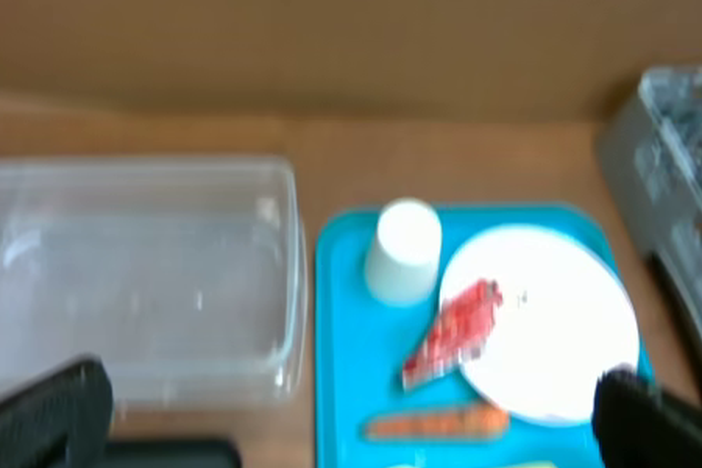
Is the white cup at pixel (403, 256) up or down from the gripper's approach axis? down
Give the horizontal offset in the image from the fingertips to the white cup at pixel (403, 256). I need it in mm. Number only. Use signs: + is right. 42
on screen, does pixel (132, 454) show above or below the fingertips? below
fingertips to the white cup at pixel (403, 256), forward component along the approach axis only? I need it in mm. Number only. 299
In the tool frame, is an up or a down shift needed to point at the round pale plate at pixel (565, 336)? down
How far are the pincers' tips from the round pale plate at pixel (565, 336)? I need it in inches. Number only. 17.3
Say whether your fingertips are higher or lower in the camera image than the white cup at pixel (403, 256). lower
